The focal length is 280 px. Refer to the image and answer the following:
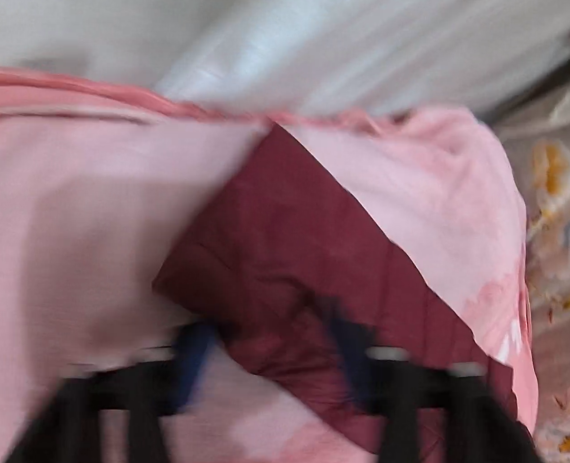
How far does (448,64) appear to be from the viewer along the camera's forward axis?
7.45 inches

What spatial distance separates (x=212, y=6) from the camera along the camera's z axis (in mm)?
103

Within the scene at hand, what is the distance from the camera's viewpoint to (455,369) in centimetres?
6.6

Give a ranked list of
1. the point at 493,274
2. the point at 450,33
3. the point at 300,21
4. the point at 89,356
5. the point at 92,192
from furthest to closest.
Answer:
the point at 493,274
the point at 450,33
the point at 300,21
the point at 92,192
the point at 89,356

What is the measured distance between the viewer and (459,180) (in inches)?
10.09

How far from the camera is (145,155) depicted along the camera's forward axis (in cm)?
11.7

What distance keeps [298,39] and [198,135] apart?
0.284 feet

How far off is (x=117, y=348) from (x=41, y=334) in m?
0.032

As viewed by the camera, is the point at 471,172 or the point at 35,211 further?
the point at 471,172

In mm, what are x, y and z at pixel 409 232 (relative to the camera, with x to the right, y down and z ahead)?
(95, 1, 197)

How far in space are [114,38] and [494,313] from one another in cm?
42.1

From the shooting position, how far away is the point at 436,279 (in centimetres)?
20.5

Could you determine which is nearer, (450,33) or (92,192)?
(92,192)

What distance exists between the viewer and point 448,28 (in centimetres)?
14.5

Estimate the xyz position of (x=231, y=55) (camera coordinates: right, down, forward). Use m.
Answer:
(-0.030, -0.105, 0.140)

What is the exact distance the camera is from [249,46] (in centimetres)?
13.7

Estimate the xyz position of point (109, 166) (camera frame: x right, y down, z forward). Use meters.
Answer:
(-0.079, -0.030, 0.105)

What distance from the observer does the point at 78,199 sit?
0.093 m

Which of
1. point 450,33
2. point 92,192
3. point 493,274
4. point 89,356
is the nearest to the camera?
point 89,356

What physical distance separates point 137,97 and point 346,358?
0.158m

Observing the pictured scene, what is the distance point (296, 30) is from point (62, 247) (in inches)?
6.52

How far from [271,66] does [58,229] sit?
153 millimetres

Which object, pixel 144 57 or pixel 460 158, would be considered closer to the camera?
pixel 144 57
